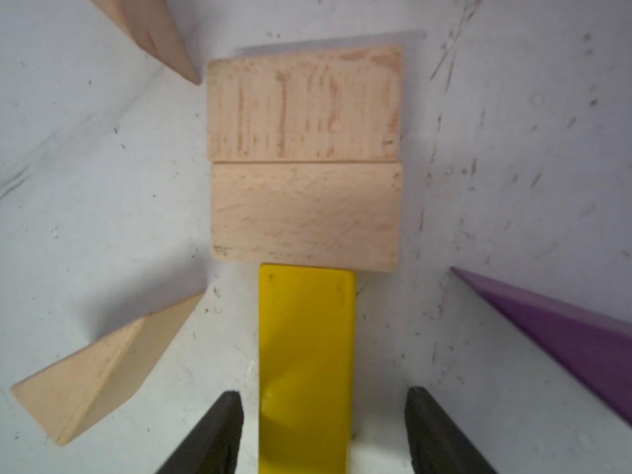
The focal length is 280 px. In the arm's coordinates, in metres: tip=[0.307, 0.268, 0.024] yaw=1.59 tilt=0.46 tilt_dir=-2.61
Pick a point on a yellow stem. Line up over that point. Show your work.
Yellow stem: at (305, 329)
Spot straight below the gripper: (322, 407)
Offset right in the image ≈ -0.007 m
Offset up in the image ≈ 0.024 m
Image right, in the arm's axes = (cos(yaw), sin(yaw)) = (cos(1.59), sin(1.59)) = (-0.019, 1.000)
Image up, in the arm's axes = (-sin(yaw), cos(yaw)) = (-1.000, -0.019)
Move = offset right × image right + offset up × image up = -0.007 × (-0.019, 1.000) + 0.024 × (-1.000, -0.019) = (-0.024, -0.007) m
New position = tip + move = (0.307, 0.268) + (-0.024, -0.007) = (0.283, 0.261) m
Length of the move = √((-0.024)² + (-0.007)²) = 0.025 m
Lined up to begin with (within 0.02 m)? 0.025 ≥ 0.02, so no
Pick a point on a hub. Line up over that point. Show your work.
Hub: at (305, 171)
Spot straight below the gripper: (322, 407)
Offset right in the image ≈ -0.006 m
Offset up in the image ≈ 0.072 m
Image right, in the arm's axes = (cos(yaw), sin(yaw)) = (cos(1.59), sin(1.59)) = (-0.019, 1.000)
Image up, in the arm's axes = (-sin(yaw), cos(yaw)) = (-1.000, -0.019)
Move = offset right × image right + offset up × image up = -0.006 × (-0.019, 1.000) + 0.072 × (-1.000, -0.019) = (-0.072, -0.007) m
New position = tip + move = (0.307, 0.268) + (-0.072, -0.007) = (0.235, 0.261) m
Length of the move = √((-0.072)² + (-0.007)²) = 0.072 m
Lined up to begin with (within 0.02 m)? 0.072 ≥ 0.02, so no
